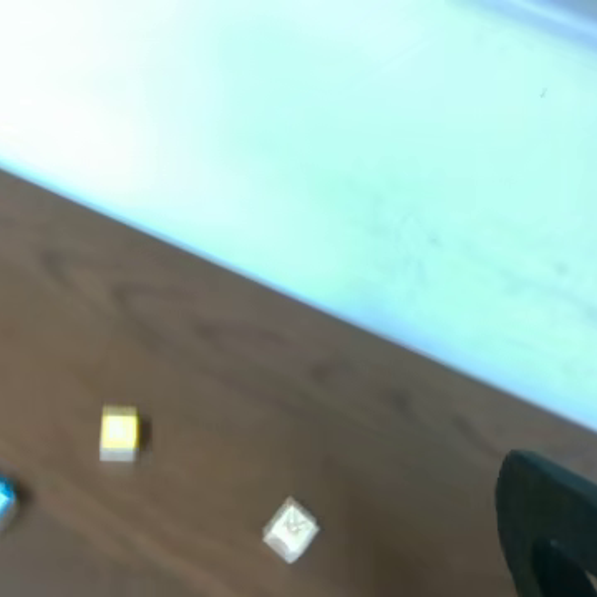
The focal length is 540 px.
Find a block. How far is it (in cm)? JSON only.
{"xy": [292, 528], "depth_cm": 44.7}
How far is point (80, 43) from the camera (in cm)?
58.1
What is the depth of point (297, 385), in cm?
58.1
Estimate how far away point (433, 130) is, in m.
0.511
